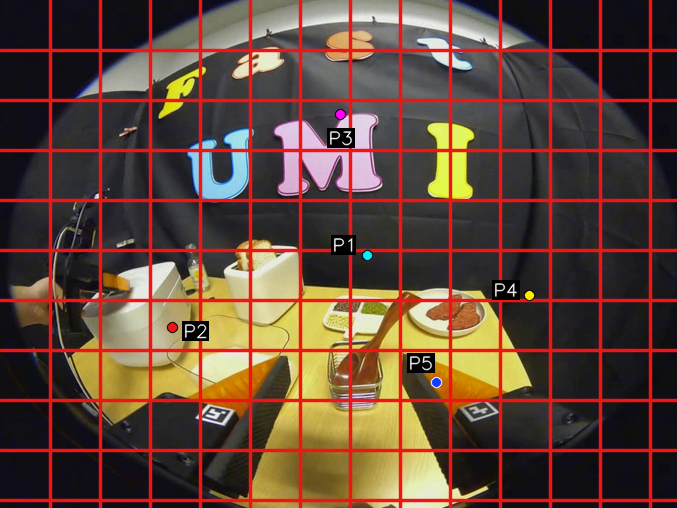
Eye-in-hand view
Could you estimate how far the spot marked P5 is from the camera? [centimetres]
9.3 cm.
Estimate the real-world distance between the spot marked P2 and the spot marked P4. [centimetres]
116.4 cm.
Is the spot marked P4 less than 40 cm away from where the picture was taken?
Nope.
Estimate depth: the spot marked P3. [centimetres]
62.8 cm.
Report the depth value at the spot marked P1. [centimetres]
78.3 cm.
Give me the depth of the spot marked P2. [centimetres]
37.6 cm.
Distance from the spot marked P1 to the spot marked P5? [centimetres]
69.5 cm.
